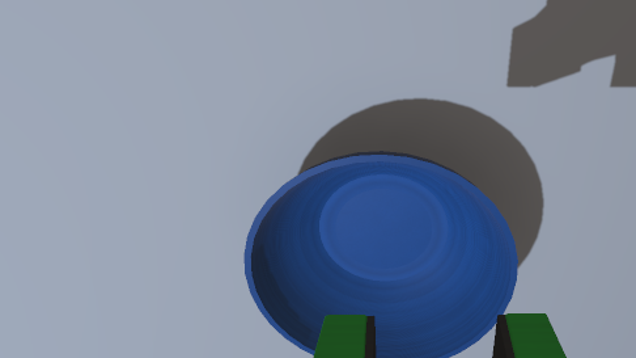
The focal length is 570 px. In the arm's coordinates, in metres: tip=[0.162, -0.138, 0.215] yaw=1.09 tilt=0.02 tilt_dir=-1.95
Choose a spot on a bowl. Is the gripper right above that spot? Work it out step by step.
Bowl: pixel (382, 256)
Where the gripper would land: (421, 116)
Gap right in the image ≈ -0.018 m
Gap up in the image ≈ -0.075 m
Image right, in the arm's axes = (cos(yaw), sin(yaw)) = (cos(1.09), sin(1.09)) = (0.462, 0.887)
Image up, in the arm's axes = (-sin(yaw), cos(yaw)) = (-0.887, 0.462)
Move = gap right × image right + gap up × image up = -0.018 × (0.462, 0.887) + (-0.075) × (-0.887, 0.462) = (0.058, -0.051) m
New position = tip + move = (0.162, -0.138) + (0.058, -0.051) = (0.220, -0.189) m
Distance to move = √(0.058² + (-0.051)²) = 0.077 m
Lined up (within 0.02 m)? 0.077 ≥ 0.02, so no
